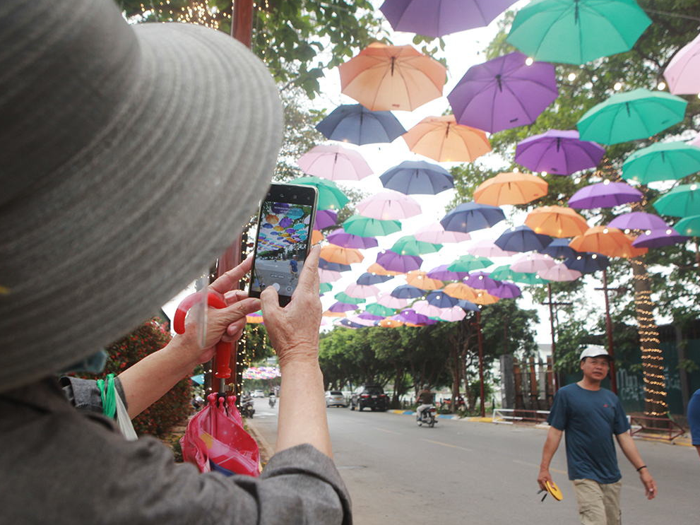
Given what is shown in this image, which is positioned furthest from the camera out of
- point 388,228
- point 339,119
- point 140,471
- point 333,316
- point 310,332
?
point 333,316

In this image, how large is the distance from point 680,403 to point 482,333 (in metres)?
12.3

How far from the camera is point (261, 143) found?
0.80 m

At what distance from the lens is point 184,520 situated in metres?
0.63

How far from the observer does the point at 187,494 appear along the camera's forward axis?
0.65 metres

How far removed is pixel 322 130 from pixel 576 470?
5.59m

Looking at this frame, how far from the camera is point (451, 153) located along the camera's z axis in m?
8.32

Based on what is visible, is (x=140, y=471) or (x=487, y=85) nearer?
(x=140, y=471)

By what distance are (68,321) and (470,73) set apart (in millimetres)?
6876

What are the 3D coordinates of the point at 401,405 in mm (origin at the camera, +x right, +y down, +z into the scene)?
(3872, 10840, 40886)

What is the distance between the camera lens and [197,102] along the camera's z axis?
77 cm

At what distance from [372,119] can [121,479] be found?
301 inches

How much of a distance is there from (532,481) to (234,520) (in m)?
9.10

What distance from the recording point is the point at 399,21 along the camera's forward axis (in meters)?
5.66

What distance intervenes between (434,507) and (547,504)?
1505mm

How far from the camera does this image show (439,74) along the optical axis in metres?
6.64

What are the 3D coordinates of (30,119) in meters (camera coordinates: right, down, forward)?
(-0.34, -0.15, 0.56)

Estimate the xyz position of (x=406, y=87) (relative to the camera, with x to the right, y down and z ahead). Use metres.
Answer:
(0.69, -2.15, 6.69)

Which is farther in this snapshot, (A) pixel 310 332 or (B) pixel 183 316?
(B) pixel 183 316

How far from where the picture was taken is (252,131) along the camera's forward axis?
2.62 feet

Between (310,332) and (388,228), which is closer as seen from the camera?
(310,332)

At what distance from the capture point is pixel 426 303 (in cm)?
2183

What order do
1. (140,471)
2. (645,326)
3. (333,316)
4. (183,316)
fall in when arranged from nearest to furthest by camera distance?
(140,471) → (183,316) → (645,326) → (333,316)
